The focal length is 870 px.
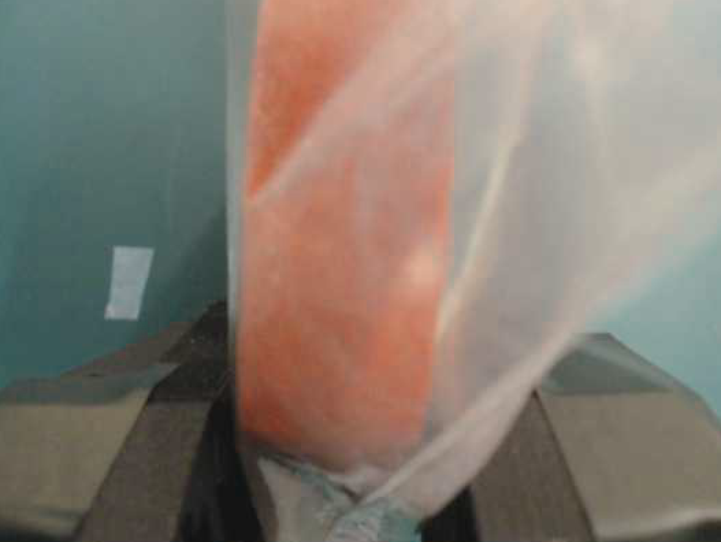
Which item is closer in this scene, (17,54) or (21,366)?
(21,366)

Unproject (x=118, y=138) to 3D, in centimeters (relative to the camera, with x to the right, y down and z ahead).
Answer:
(-5.7, -3.1, 20.6)

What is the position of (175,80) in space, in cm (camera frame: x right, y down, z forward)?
(-4.6, -4.7, 21.4)

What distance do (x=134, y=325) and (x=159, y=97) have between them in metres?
0.059

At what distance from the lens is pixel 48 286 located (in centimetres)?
19.0

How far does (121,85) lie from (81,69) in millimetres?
11

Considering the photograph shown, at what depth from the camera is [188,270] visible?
0.192 meters

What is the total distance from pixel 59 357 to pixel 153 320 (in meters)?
0.021

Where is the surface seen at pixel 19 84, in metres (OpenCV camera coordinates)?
(-0.083, -0.046, 0.212)

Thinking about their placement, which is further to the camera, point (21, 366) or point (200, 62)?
point (200, 62)

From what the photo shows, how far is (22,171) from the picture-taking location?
201 mm

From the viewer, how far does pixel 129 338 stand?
18.6cm

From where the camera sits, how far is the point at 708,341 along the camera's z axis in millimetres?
191

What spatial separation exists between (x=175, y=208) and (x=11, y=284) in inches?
1.52

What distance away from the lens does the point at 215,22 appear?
0.223 meters

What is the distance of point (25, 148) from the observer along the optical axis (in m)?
0.204

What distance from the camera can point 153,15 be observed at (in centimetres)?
22.3

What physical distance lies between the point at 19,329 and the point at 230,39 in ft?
0.290

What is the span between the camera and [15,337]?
0.606 ft
